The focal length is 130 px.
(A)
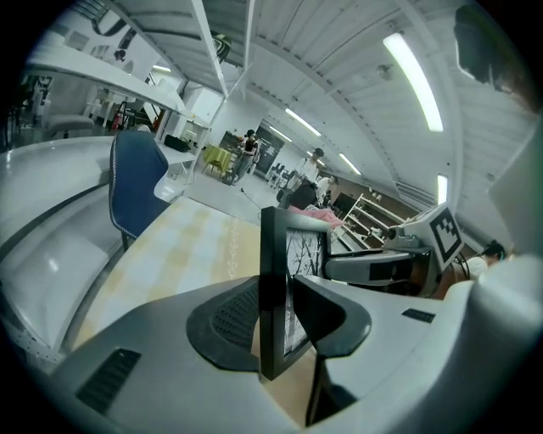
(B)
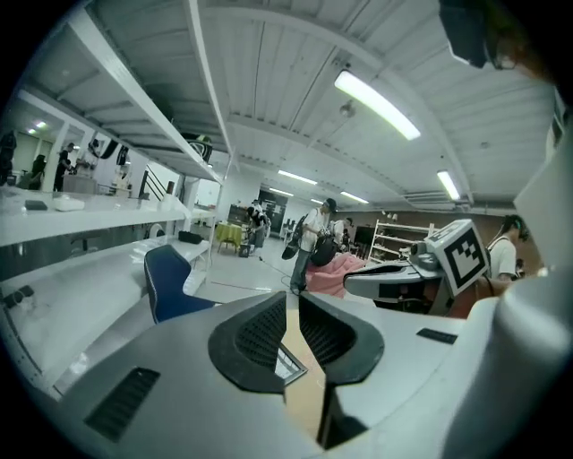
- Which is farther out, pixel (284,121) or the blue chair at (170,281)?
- Pixel (284,121) is the farther one.
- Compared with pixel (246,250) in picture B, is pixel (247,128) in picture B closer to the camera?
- Yep
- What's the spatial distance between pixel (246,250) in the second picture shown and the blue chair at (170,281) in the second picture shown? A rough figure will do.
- Approximately 9 ft.
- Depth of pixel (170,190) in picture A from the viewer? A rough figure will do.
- It's roughly 4 ft from the lens.
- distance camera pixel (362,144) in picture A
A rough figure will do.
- That's 9 ft.
